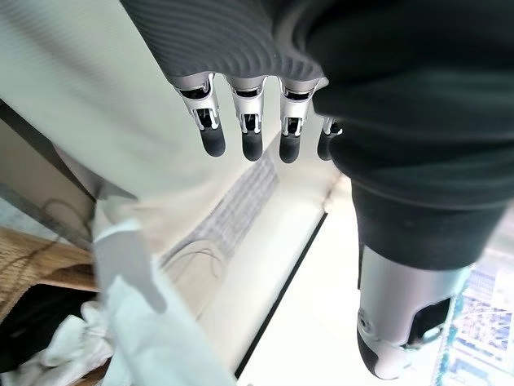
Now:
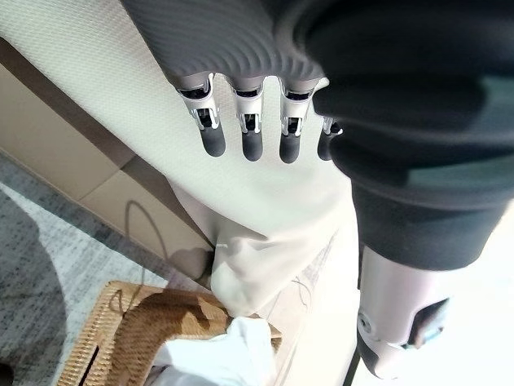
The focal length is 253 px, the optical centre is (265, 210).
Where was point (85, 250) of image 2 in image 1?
out of view
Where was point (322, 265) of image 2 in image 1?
[240, 243]
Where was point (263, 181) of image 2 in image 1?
[123, 148]
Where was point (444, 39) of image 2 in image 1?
on the gripper
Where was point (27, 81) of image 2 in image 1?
out of view
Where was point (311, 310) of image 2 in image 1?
[222, 282]
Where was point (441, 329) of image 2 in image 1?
on the gripper
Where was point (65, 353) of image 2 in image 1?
out of view
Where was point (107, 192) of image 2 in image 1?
out of view
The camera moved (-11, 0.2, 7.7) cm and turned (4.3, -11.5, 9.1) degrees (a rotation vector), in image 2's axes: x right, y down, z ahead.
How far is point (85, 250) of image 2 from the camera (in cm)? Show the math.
Match in image 1: out of view, so can't triangulate
Estimated depth ≈ 46.4 cm
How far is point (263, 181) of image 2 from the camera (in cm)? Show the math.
Match in image 1: (123, 148)
Lens distortion: small
With the camera's turn undone = (123, 148) rotated by (-4.3, 11.5, -9.1) degrees = (179, 189)
Shift in x = 179 - 263 = -84 px
Pixels from centre = 179 - 265 = -86 px
Depth = (focal length · move right - pixels from centre · move ahead) / shift = (253 · (-11) - (-86) · 7.7) / (-84) = (-2783 - (-662.2)) / (-84) = -2120.8 / (-84) = 25.2 cm
